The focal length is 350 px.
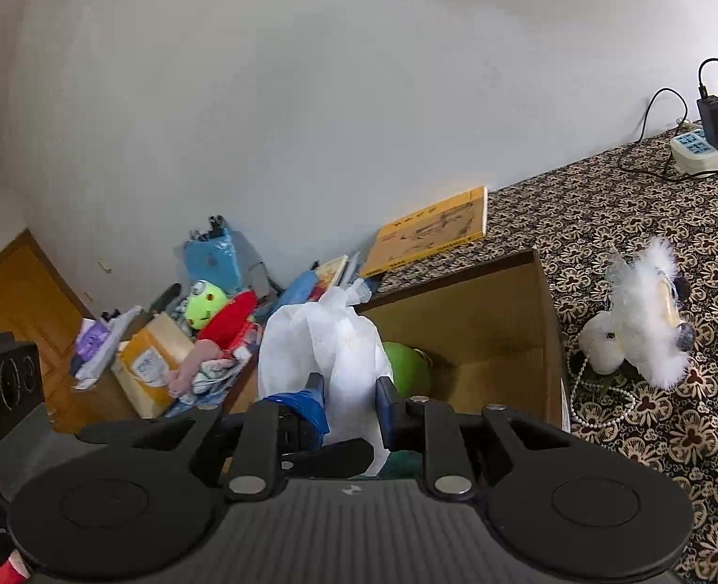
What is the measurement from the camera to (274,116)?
697 mm

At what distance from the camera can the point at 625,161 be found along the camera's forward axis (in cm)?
43.1

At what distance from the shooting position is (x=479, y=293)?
288 mm

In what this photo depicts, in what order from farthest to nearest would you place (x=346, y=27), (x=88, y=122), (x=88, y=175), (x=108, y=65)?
(x=88, y=175) → (x=88, y=122) → (x=108, y=65) → (x=346, y=27)

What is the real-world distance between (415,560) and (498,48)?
2.199 feet

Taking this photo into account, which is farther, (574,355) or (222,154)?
(222,154)

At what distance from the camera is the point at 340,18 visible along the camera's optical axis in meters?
0.511

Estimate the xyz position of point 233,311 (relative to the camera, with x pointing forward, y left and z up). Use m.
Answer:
(0.820, 0.306, -0.046)

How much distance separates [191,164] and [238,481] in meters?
0.989

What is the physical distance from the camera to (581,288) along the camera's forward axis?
1.079 feet

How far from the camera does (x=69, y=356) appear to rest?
5.789 ft

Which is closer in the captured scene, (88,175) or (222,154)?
(222,154)

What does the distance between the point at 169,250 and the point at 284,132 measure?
0.702m

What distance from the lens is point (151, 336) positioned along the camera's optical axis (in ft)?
2.538

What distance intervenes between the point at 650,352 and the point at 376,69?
0.626m

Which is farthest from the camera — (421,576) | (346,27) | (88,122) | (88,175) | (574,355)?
(88,175)

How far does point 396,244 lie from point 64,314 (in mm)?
2413

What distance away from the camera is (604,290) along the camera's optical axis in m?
0.302

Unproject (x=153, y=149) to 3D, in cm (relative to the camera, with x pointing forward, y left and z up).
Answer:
(85.8, 61.4, 43.1)

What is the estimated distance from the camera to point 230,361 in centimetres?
73.3

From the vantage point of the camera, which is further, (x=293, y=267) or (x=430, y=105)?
(x=293, y=267)

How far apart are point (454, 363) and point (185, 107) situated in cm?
86.7

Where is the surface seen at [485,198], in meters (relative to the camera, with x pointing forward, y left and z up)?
(0.616, -0.239, 0.176)
